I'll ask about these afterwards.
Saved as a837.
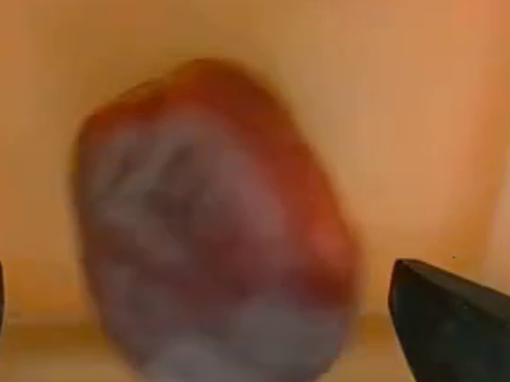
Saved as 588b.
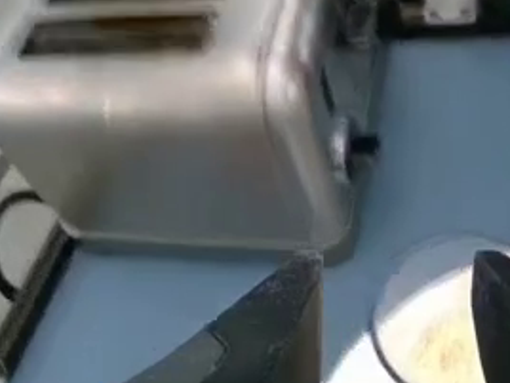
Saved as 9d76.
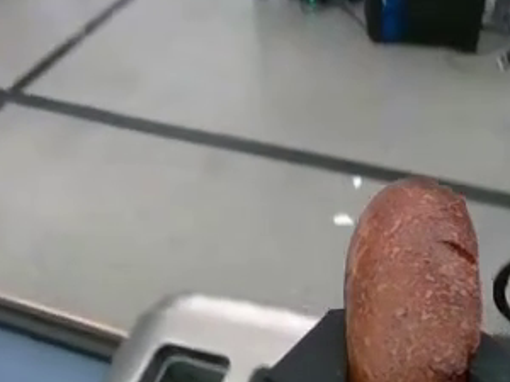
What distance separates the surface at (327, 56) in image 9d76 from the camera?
roughly 225.5cm
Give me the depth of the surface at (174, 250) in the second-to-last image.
roughly 51.8cm
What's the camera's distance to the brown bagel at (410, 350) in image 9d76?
roughly 7.7cm
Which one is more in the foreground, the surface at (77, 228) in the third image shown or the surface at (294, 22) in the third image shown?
the surface at (77, 228) in the third image shown
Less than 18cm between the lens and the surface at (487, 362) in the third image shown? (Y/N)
Y
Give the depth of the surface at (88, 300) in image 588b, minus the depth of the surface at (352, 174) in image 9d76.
-123.3cm
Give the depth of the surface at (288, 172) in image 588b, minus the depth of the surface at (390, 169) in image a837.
21.8cm
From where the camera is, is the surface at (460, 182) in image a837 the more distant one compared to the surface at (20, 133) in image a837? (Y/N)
Y
